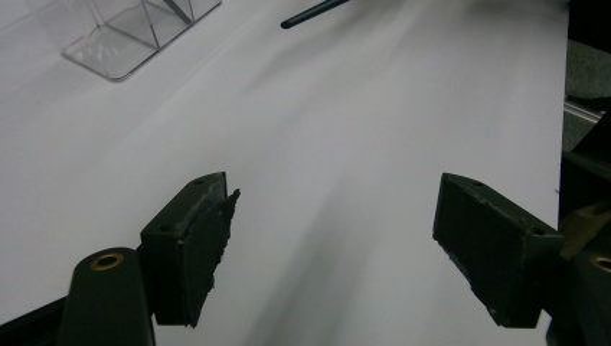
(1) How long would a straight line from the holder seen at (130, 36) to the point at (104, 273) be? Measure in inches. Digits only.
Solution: 10
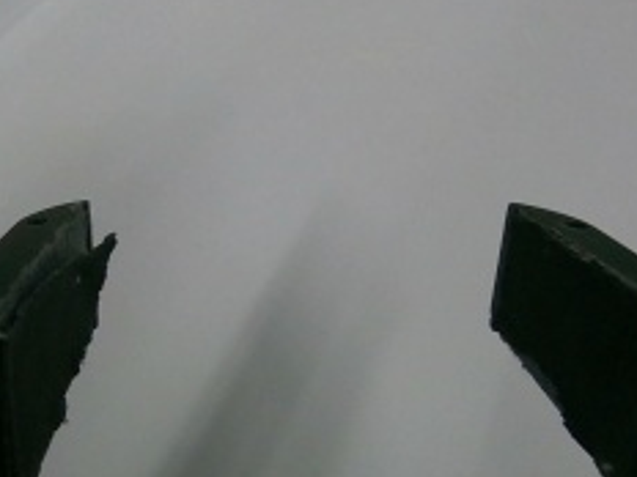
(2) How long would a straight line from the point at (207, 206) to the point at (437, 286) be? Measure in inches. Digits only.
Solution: 3
